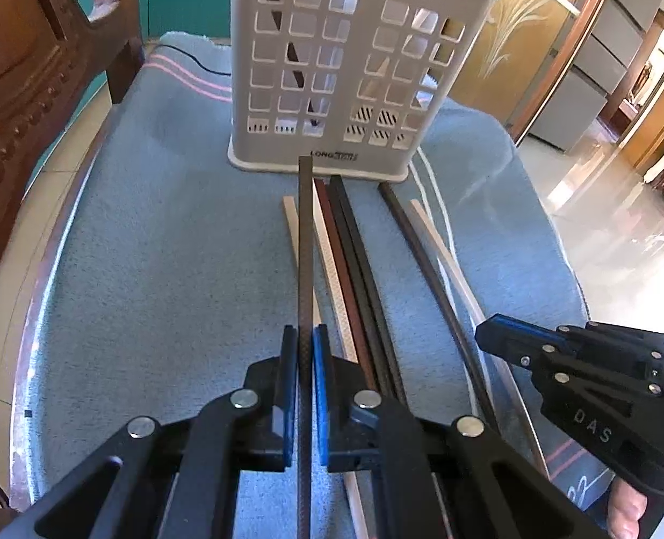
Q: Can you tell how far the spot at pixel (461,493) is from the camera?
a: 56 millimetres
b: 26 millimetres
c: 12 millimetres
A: a
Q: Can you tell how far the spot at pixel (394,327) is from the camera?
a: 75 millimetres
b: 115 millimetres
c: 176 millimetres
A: c
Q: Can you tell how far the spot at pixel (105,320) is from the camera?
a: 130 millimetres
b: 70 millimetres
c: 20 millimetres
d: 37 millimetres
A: a
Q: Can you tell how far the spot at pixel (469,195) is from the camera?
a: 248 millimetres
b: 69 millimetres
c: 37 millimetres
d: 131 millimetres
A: a
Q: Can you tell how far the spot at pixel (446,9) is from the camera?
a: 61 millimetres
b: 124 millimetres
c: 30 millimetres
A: b
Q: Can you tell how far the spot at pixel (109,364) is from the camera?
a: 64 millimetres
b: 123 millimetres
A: b
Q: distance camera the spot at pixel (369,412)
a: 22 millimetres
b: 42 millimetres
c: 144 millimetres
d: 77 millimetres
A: d
